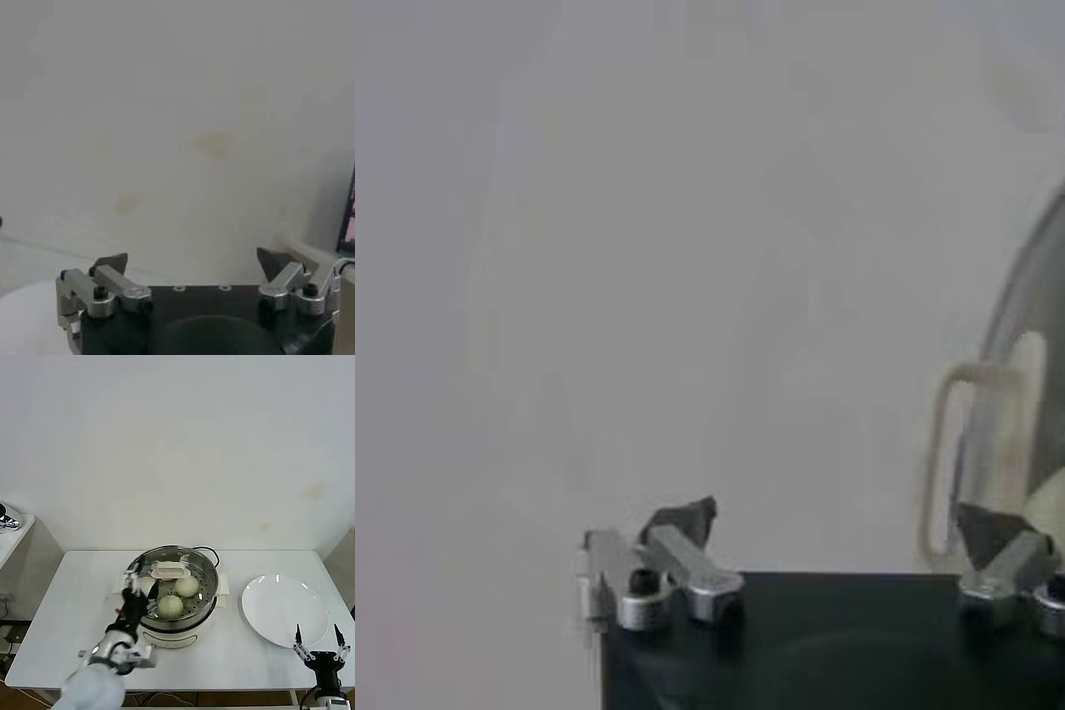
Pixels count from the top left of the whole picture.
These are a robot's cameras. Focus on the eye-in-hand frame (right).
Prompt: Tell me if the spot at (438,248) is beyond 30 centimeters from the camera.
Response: Yep.

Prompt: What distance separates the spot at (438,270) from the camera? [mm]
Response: 654 millimeters from the camera.

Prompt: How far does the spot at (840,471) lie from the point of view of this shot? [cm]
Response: 61.1 centimeters, roughly.

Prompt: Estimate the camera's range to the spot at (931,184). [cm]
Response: Somewhere near 61.4 centimeters.

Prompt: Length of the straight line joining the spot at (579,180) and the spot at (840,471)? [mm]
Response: Roughly 381 millimeters in a straight line.

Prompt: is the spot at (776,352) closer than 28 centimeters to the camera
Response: Nope.

